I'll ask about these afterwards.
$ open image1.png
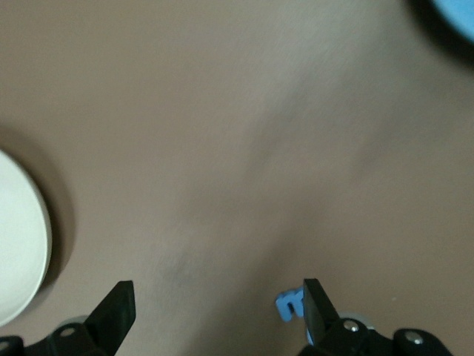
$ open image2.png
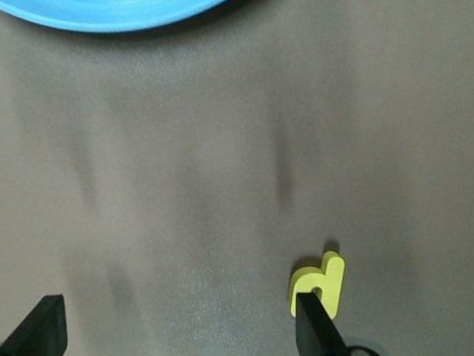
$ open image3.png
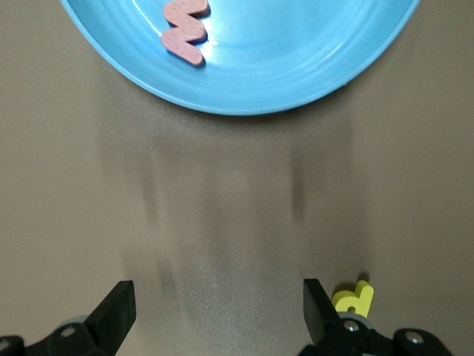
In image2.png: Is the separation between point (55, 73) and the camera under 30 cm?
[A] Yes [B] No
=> A
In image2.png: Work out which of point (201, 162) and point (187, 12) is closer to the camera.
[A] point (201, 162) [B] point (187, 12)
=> B
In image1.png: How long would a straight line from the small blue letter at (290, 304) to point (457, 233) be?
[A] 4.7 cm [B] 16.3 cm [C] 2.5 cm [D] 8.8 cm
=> B
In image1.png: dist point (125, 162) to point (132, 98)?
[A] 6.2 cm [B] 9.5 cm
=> A
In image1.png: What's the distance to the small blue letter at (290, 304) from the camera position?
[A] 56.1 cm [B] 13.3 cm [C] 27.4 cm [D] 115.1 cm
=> C
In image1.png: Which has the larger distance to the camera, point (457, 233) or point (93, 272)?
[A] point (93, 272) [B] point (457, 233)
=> A
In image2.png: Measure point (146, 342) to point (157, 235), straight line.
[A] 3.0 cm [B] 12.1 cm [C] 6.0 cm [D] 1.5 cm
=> C
